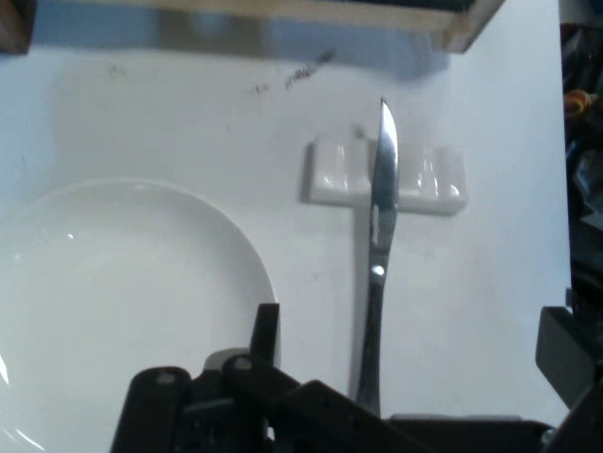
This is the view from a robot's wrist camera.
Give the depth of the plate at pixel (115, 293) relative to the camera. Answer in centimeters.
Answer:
36.2
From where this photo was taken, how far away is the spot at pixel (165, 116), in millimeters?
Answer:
400
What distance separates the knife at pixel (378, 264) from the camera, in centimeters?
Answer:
38.6
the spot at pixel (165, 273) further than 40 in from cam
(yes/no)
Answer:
No
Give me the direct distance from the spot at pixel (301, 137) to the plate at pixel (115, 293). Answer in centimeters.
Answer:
16.1
